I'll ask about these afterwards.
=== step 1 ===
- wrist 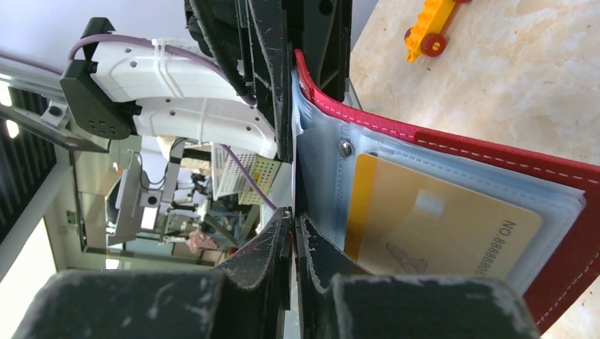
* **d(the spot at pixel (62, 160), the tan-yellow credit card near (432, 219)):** 5.2 meters
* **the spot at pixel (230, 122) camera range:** 0.4 meters
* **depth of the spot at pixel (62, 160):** 4.2 meters
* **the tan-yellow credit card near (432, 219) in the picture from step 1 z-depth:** 0.1 meters
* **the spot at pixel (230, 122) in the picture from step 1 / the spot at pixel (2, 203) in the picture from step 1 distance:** 4.4 meters
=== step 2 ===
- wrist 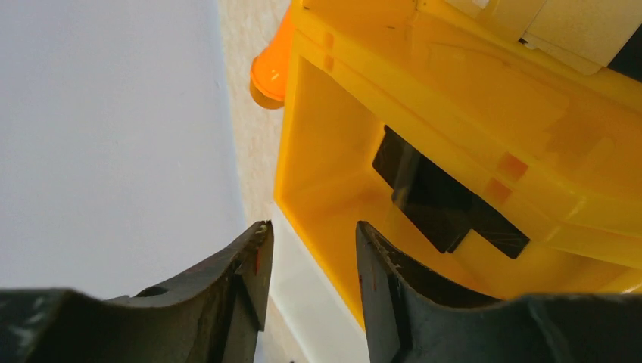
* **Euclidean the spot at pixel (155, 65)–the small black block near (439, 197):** 0.4 meters
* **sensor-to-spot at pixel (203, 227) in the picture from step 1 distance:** 3.4 meters
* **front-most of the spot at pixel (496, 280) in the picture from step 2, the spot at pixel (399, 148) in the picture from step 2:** the spot at pixel (496, 280) in the picture from step 2
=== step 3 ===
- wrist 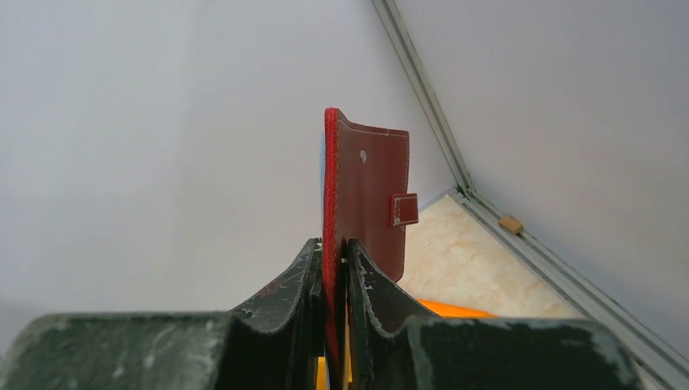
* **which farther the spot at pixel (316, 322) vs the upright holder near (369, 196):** the upright holder near (369, 196)
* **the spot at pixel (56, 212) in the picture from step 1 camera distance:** 4.2 meters
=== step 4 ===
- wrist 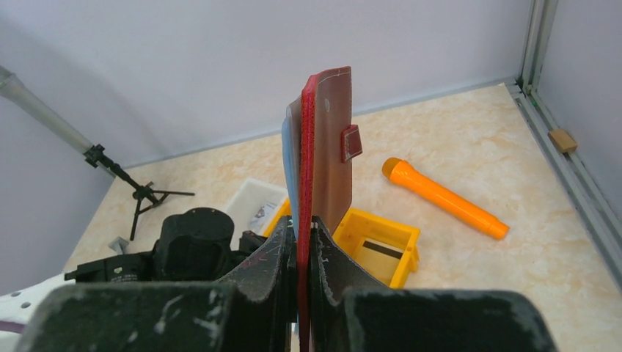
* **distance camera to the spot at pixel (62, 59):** 0.8 meters
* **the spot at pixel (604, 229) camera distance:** 0.5 meters
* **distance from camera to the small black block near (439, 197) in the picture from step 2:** 0.2 meters
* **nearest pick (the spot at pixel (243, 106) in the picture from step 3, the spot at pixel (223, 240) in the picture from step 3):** the spot at pixel (243, 106) in the picture from step 3
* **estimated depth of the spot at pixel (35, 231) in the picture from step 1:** 3.9 meters
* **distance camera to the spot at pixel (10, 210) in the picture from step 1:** 3.5 meters
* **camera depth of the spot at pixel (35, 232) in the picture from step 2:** 0.5 meters
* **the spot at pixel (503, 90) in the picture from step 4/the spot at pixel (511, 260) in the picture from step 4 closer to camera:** the spot at pixel (511, 260) in the picture from step 4
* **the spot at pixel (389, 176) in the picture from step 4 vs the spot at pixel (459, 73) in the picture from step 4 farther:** the spot at pixel (459, 73) in the picture from step 4
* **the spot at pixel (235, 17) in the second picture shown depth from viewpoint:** 0.4 meters
